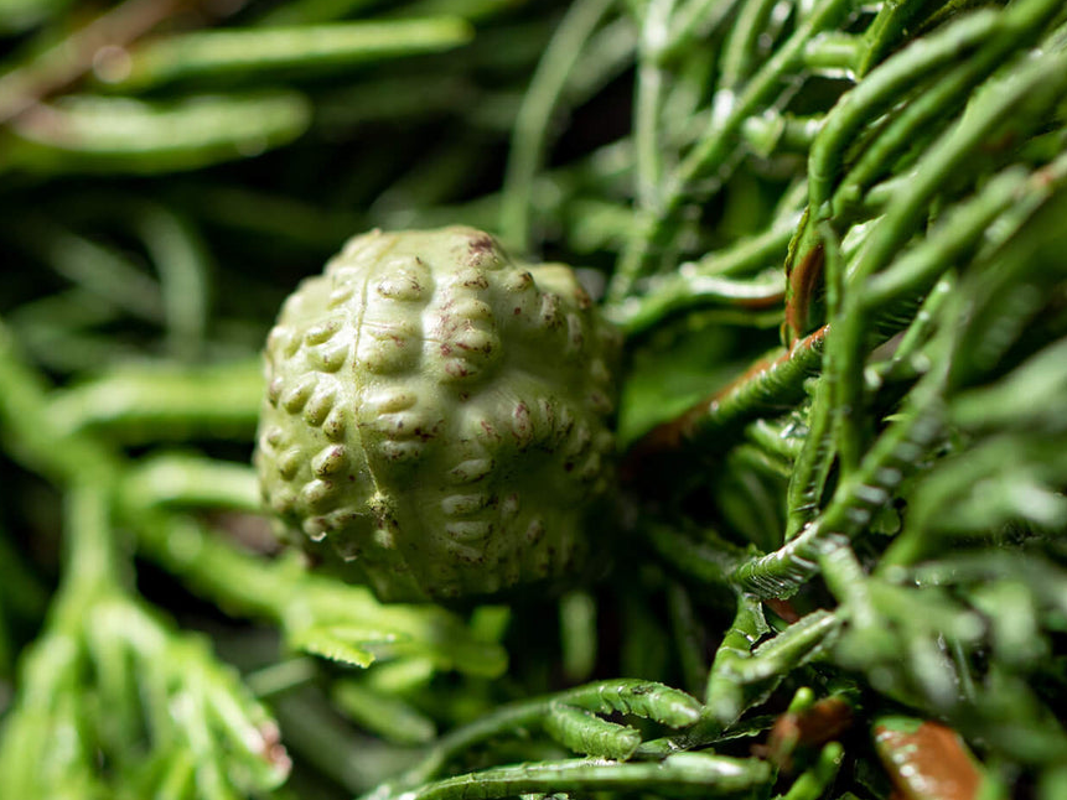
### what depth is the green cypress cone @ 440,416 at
7.2 cm

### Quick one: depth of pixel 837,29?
7.6 cm

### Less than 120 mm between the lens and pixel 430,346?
Yes

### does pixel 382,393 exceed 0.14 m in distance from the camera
No

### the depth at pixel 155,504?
9.9 cm

